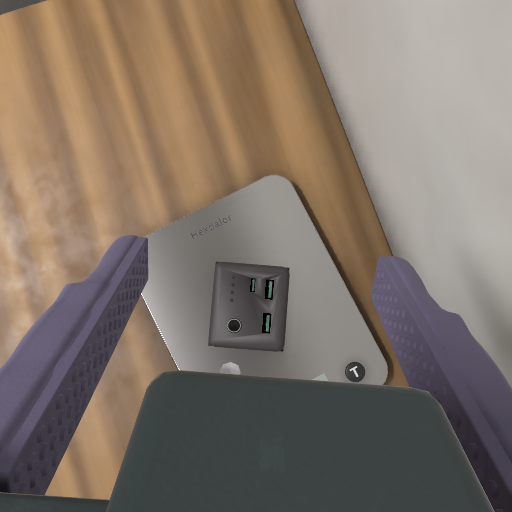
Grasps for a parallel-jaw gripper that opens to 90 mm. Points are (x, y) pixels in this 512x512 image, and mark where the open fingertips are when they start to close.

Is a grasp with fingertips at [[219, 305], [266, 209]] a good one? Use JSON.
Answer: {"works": false, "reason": "finger_hits_object"}

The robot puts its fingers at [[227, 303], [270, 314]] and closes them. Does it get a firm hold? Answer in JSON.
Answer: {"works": false, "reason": "too_narrow"}

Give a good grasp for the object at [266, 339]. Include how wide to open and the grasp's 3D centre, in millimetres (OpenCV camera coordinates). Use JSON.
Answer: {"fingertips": [[197, 302], [300, 310]], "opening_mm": 73, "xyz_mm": [-5, 36, 333]}

